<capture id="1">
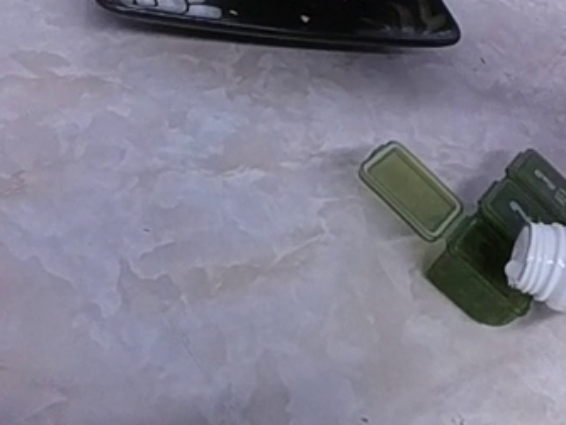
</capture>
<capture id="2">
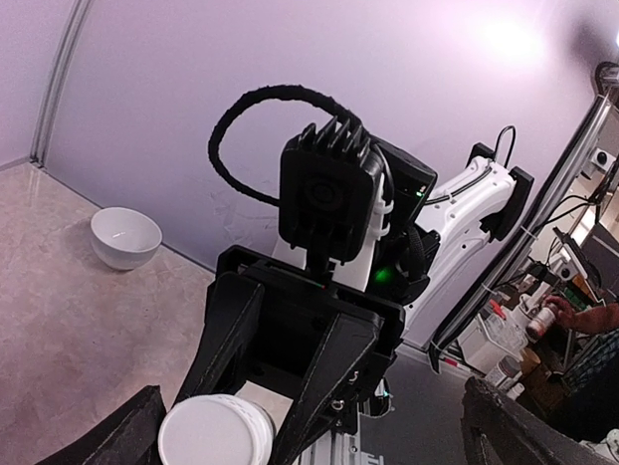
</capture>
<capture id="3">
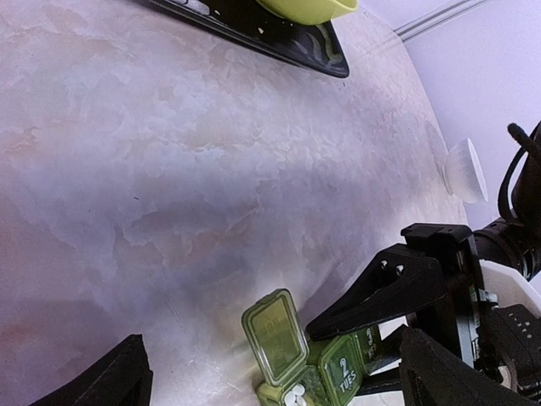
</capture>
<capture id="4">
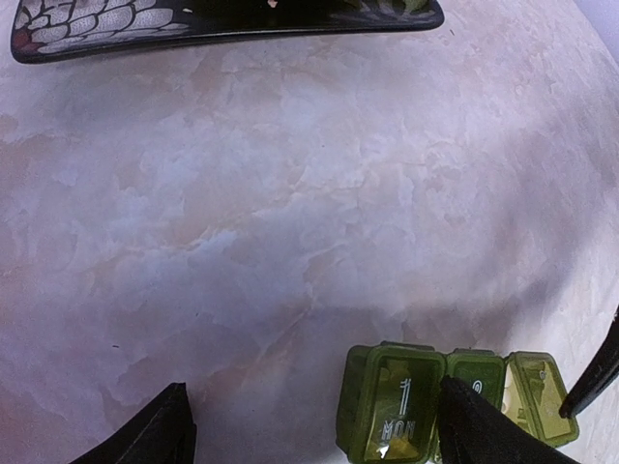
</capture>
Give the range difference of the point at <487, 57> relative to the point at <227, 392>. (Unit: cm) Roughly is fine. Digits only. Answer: 8
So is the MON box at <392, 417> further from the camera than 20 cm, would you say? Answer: no
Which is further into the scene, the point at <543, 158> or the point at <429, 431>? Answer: point at <543, 158>
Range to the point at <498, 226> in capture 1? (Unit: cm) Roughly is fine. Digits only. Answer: 23
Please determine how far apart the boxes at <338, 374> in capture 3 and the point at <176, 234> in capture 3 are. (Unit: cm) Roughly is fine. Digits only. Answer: 11
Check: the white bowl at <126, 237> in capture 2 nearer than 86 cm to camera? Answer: yes
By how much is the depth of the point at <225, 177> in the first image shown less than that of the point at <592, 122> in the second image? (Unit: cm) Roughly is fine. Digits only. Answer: 28
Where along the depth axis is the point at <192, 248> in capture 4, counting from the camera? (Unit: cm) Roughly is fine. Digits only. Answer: 11
